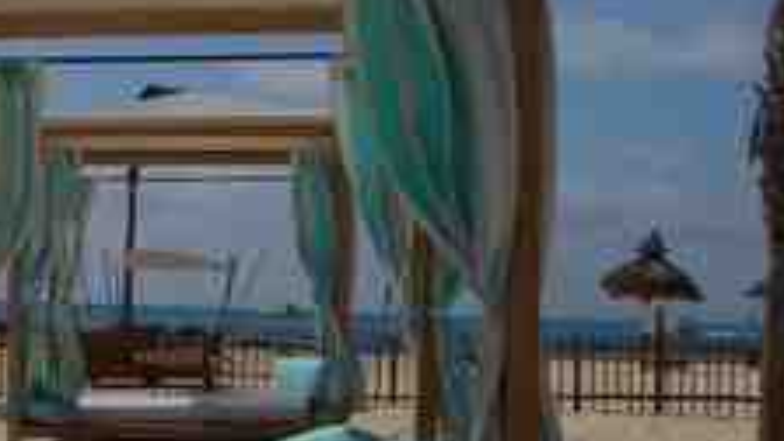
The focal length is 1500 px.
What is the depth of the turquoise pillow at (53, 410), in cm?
996.9
